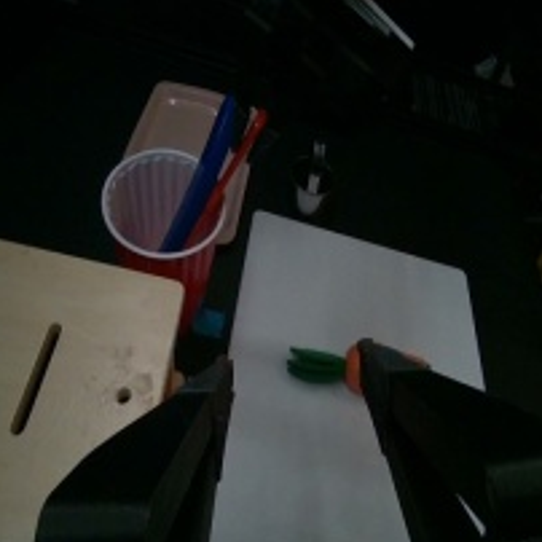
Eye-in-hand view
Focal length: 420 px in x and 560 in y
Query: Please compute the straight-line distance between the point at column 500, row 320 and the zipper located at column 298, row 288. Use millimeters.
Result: I can't tell, because I don't see any zipper.
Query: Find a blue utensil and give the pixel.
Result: column 199, row 183
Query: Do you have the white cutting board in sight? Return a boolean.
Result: true
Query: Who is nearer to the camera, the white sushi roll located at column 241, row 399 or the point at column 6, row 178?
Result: No white sushi roll in view, so I can't say.
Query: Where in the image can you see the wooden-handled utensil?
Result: I don't see any wooden-handled utensil in this image.
